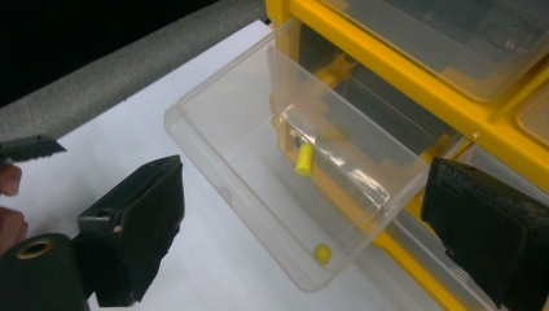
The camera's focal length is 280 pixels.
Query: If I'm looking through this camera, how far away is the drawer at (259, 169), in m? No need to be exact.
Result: That's 0.35 m.
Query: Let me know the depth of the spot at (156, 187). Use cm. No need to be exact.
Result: 7 cm.
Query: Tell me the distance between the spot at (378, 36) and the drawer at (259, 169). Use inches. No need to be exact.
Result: About 9 in.
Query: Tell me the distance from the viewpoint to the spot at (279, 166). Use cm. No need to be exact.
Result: That's 35 cm.
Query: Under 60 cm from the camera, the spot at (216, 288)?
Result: Yes
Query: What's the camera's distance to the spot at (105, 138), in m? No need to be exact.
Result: 0.38 m.
